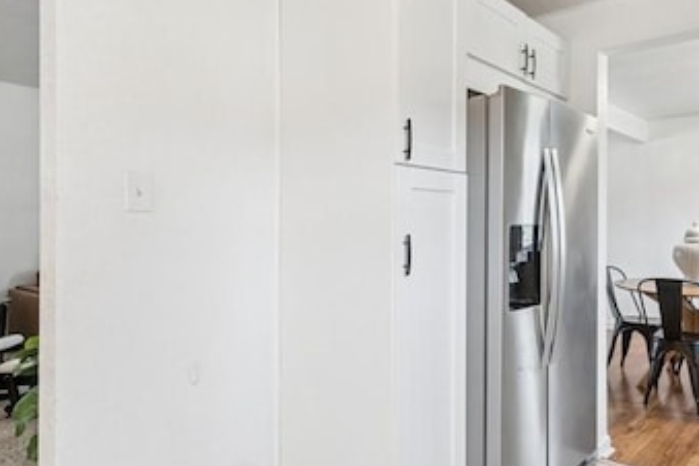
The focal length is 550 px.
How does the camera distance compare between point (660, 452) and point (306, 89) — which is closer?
point (306, 89)

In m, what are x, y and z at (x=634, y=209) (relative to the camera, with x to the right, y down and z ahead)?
(3.63, -0.30, 6.42)

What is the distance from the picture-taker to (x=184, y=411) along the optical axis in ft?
7.11

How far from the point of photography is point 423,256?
2056mm

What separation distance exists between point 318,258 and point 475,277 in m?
0.63

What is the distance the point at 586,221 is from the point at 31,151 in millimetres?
5139

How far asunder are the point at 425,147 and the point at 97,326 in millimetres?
1244

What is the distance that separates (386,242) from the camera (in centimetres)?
194

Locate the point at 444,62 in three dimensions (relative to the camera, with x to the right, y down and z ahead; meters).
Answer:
(0.38, -0.67, 2.10)

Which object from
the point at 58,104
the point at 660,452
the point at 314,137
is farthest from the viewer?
the point at 660,452

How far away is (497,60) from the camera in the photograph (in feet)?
7.77

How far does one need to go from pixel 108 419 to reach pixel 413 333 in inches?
40.5

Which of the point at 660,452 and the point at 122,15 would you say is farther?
the point at 660,452

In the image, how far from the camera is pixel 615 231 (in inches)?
260

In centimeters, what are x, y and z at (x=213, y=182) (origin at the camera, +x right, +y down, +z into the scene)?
(-49, -20, 223)

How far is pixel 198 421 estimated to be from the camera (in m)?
2.21

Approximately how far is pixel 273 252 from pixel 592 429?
69.8 inches

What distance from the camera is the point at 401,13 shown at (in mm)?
1905

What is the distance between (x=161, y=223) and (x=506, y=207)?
1.27 m

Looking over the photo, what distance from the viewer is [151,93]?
6.79 feet

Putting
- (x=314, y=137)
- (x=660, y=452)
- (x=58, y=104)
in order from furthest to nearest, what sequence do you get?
(x=660, y=452)
(x=314, y=137)
(x=58, y=104)

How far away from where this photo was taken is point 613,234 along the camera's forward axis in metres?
6.66

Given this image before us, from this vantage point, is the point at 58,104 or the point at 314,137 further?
the point at 314,137
